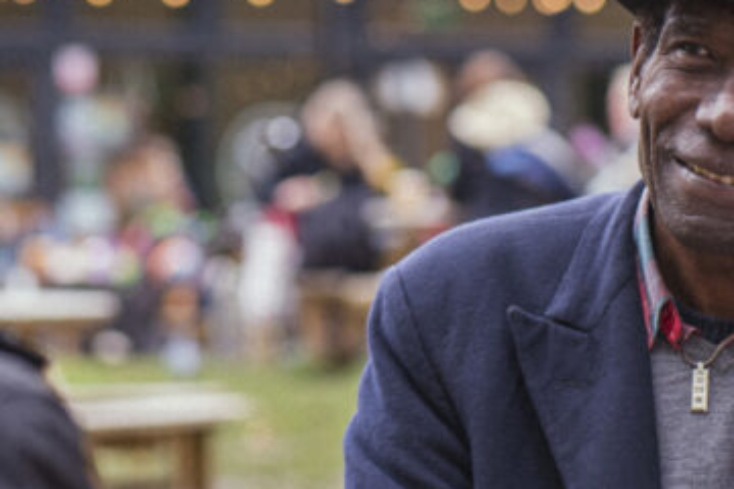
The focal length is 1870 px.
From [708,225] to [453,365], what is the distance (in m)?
0.42

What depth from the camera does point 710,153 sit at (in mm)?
2704

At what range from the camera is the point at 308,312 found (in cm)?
1604

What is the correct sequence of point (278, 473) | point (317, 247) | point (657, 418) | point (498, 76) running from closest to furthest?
point (657, 418), point (278, 473), point (498, 76), point (317, 247)

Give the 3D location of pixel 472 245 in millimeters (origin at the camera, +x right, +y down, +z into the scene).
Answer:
(159, 2, 2825)

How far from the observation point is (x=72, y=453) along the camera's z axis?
1340 mm

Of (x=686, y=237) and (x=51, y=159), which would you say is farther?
(x=51, y=159)

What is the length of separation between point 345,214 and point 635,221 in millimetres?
13220

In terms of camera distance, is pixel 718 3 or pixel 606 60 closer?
pixel 718 3

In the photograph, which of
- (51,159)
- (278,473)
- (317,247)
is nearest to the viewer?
(278,473)

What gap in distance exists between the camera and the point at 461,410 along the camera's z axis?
2664mm

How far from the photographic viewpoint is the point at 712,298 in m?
2.73

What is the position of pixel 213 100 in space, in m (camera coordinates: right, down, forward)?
(-1.90, -1.77, 23.10)

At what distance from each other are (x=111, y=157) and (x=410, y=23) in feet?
13.5

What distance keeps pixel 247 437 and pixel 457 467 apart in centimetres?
938

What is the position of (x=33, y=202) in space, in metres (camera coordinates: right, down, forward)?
(-4.02, -0.50, 22.52)

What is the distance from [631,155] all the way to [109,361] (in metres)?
9.45

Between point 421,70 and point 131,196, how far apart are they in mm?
4393

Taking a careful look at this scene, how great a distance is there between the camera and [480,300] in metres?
2.75

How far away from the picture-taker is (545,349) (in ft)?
8.80

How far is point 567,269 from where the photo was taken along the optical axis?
2799 mm

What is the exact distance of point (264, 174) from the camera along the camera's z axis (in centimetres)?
1886
